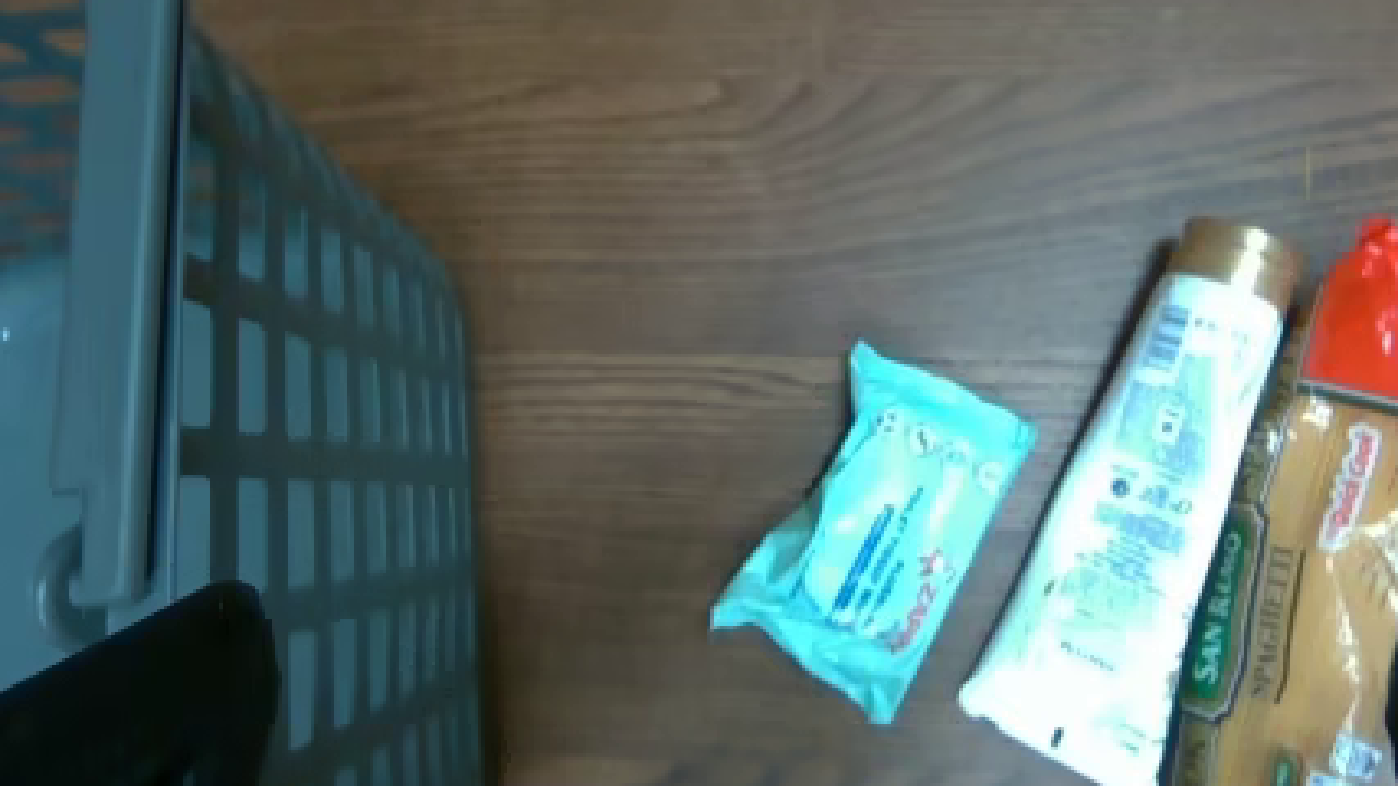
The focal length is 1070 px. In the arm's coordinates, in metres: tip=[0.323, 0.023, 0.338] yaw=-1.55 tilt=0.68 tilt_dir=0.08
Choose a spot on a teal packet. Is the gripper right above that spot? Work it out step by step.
Teal packet: at (846, 581)
Where the gripper would land: (849, 545)
Error right in the image ≈ -0.001 m
Error up in the image ≈ -0.013 m
Image right, in the arm's axes = (cos(yaw), sin(yaw)) = (cos(-1.55), sin(-1.55)) = (0.021, -1.000)
Image up, in the arm's axes = (-sin(yaw), cos(yaw)) = (1.000, 0.021)
Move = error right × image right + error up × image up = -0.001 × (0.021, -1.000) + (-0.013) × (1.000, 0.021) = (-0.013, 0.001) m
Target = tip + move = (0.323, 0.023) + (-0.013, 0.001) = (0.310, 0.024) m
Length of the move = √((-0.013)² + 0.001²) = 0.013 m
Lined up (within 0.02 m)? 0.013 < 0.02, so yes
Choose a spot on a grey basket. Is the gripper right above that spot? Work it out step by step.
Grey basket: at (116, 352)
Where the gripper would land: (849, 545)
Error right in the image ≈ -0.117 m
Error up in the image ≈ 0.034 m
Image right, in the arm's axes = (cos(yaw), sin(yaw)) = (cos(-1.55), sin(-1.55)) = (0.021, -1.000)
Image up, in the arm's axes = (-sin(yaw), cos(yaw)) = (1.000, 0.021)
Move = error right × image right + error up × image up = -0.117 × (0.021, -1.000) + 0.034 × (1.000, 0.021) = (0.032, 0.118) m
Target = tip + move = (0.323, 0.023) + (0.032, 0.118) = (0.355, 0.141) m
Length of the move = √(0.032² + 0.118²) = 0.122 m
Lined up (within 0.02 m)? 0.122 ≥ 0.02, so no
